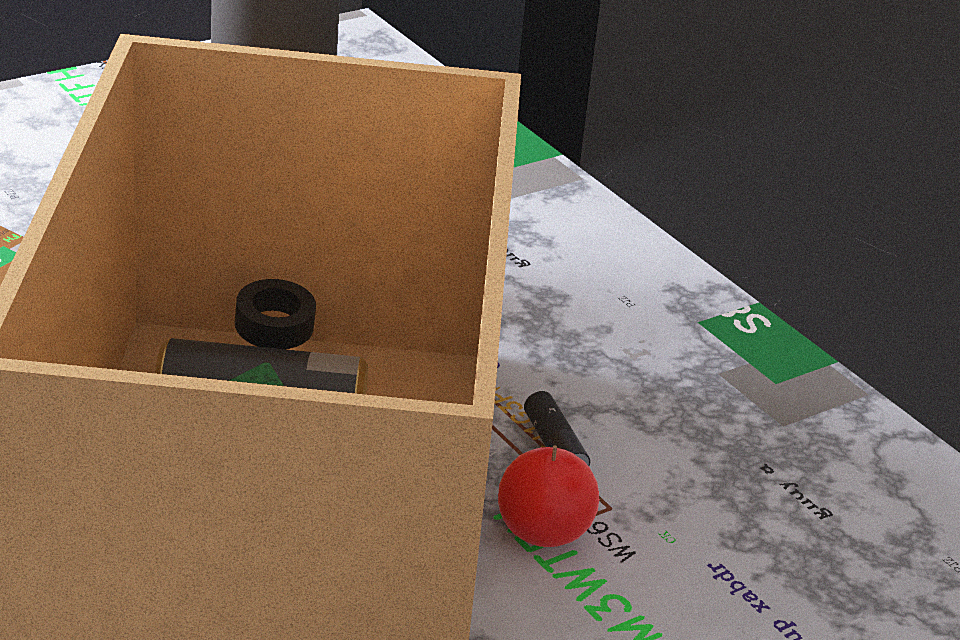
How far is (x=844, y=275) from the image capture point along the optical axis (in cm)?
282.8

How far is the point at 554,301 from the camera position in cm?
148.1

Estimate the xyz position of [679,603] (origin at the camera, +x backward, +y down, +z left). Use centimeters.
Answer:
(-121.0, 17.1, -12.0)

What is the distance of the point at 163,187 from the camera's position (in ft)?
4.410

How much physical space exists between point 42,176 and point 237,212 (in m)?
0.285

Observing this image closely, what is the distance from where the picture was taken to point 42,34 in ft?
10.655

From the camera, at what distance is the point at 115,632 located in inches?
42.00

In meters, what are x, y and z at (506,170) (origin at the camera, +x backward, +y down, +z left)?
(-1.186, -0.089, -0.016)

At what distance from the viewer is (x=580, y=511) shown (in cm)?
121.5

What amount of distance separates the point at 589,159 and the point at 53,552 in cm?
208.1

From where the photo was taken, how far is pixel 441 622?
1.051 meters

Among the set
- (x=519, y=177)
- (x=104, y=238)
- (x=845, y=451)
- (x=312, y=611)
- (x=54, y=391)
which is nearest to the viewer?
(x=54, y=391)

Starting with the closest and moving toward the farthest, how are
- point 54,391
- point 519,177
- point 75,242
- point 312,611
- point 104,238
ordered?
point 54,391, point 312,611, point 75,242, point 104,238, point 519,177

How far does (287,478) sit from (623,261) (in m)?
0.585

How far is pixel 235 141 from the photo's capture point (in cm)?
132.2

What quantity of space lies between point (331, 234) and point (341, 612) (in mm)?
374

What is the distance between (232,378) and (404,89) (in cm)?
21.7

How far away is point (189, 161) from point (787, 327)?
458mm

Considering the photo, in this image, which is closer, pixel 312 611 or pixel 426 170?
pixel 312 611

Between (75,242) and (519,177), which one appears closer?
(75,242)

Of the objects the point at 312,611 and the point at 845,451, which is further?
the point at 845,451

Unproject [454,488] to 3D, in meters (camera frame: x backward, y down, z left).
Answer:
(-1.002, 0.084, 0.013)

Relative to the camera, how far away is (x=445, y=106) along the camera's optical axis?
130.0cm
